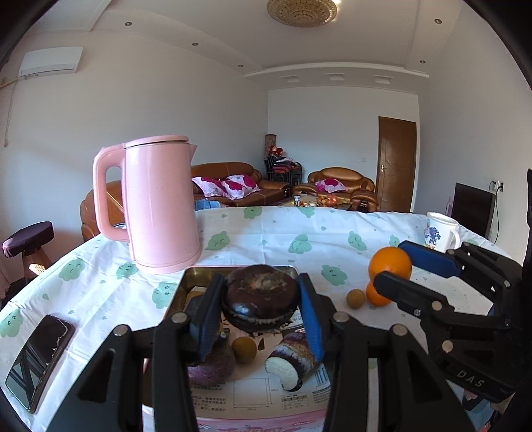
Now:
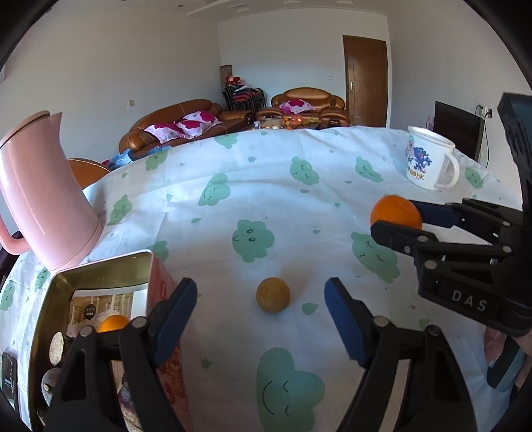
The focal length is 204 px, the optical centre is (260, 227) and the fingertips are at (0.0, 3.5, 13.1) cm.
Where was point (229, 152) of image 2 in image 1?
[308, 220]
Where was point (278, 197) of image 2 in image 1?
[343, 255]
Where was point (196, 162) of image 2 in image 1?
[284, 222]
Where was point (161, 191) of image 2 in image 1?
[257, 236]
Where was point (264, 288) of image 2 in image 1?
[353, 292]
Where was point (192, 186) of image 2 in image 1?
[282, 238]
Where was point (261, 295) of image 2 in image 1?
[351, 296]
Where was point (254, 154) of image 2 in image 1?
[325, 225]
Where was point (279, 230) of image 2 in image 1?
[348, 272]
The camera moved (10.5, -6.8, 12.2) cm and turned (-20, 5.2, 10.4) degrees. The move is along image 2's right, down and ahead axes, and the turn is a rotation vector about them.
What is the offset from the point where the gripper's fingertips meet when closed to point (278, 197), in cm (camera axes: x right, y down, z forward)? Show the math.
Match in image 1: (343, 255)
Lens distortion: too large to triangulate
Depth ≈ 27.0 cm
Right of the camera = (x − centre x) × depth / focal length = (278 − 260) × 27.0 / 204 = 2.4 cm
Down from the camera = (y − centre y) × depth / focal length = (197 − 227) × 27.0 / 204 = -4.0 cm
From the fingertips = (right, down, depth) − fingertips = (2.4, -4.0, 27.0) − (0.0, 3.5, 13.1) = (2.4, -7.5, 13.9) cm
Between the fingers? no
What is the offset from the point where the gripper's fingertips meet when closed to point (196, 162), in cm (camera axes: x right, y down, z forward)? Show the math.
Match in image 1: (284, 222)
Lens distortion: too large to triangulate
Depth ≈ 31.5 cm
Right of the camera ≈ -10.7 cm
Down from the camera ≈ -10.8 cm
From the fingertips = (right, down, depth) − fingertips = (-10.7, -10.8, 31.5) − (0.0, 3.5, 13.1) = (-10.7, -14.3, 18.4) cm
Between the fingers? no
